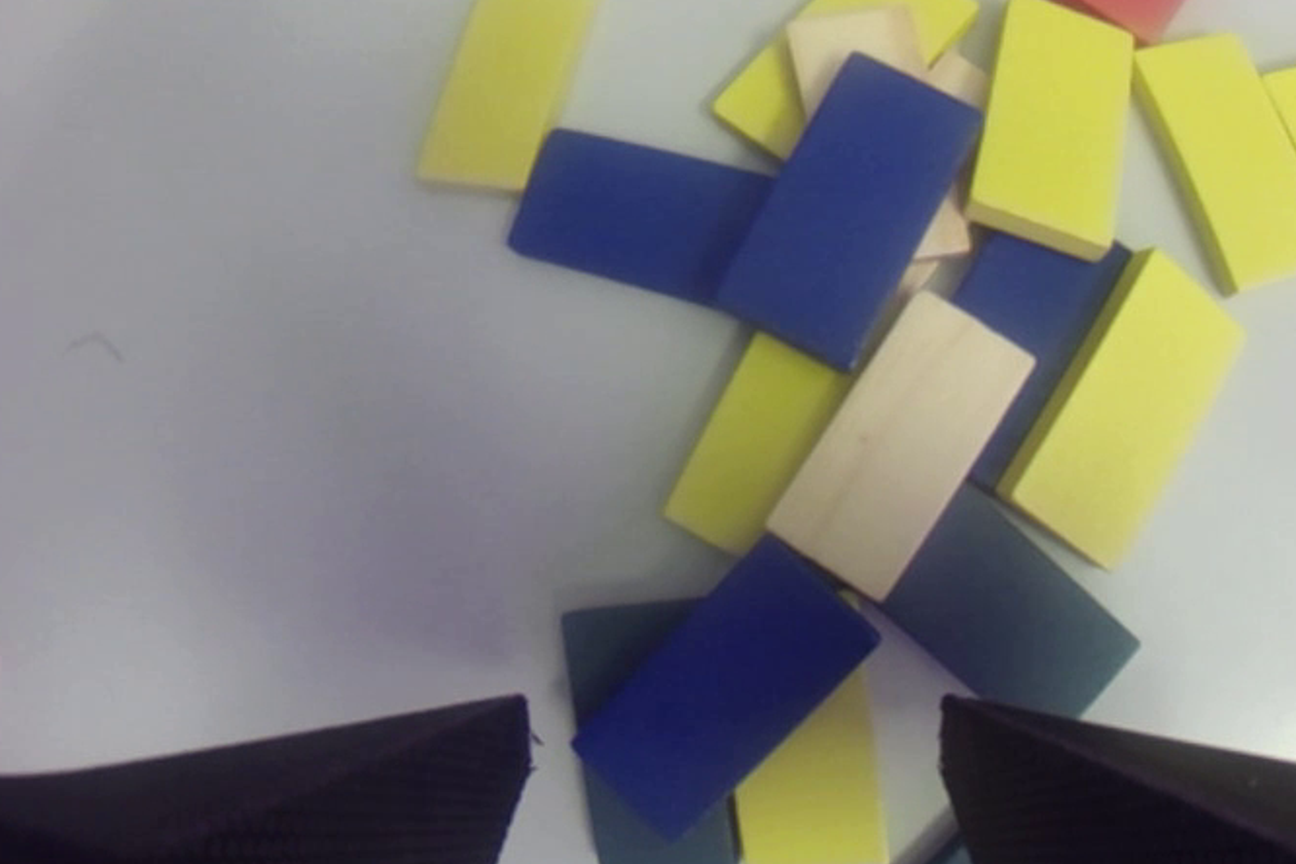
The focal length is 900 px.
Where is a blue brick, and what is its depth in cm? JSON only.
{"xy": [722, 685], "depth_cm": 11.9}
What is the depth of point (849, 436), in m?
0.119
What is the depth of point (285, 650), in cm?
14.1
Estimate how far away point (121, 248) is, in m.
0.150
